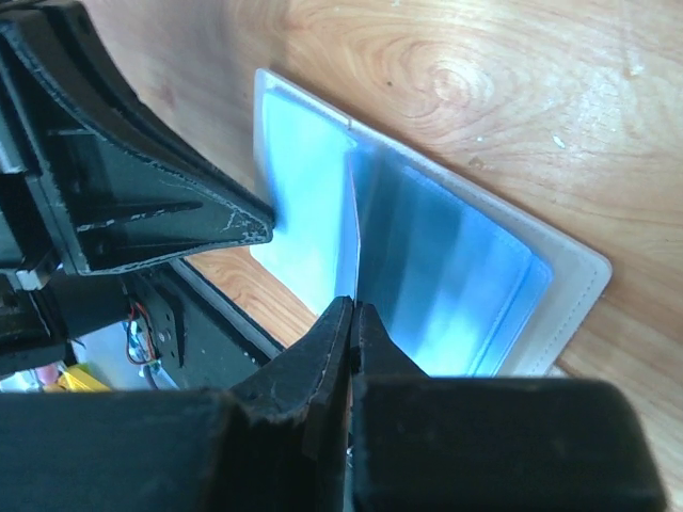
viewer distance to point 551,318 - 13.6 cm
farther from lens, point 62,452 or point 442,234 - Point 442,234
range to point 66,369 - 72.1 cm
